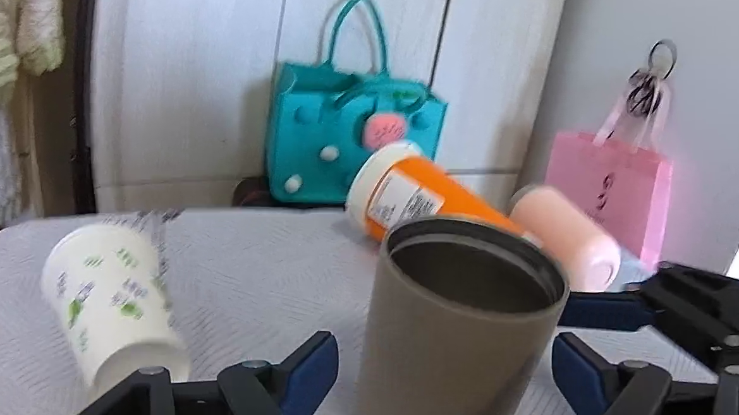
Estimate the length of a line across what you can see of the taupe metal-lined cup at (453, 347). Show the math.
Actual size ~ 6.6 cm
Edges: (365, 332), (537, 362)
Apparent size = sqrt((537 - 365)**2 + (362 - 332)**2) = 175 px
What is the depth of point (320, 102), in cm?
69.4
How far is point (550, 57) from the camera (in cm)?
118.2
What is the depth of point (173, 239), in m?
0.313
